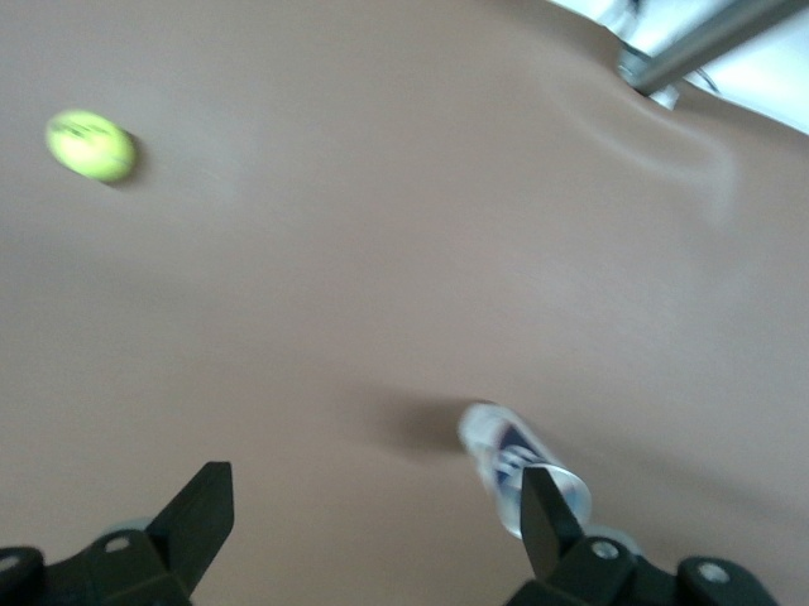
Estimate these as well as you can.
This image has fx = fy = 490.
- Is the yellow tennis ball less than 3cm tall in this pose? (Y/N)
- N
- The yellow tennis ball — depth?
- ~51.9cm
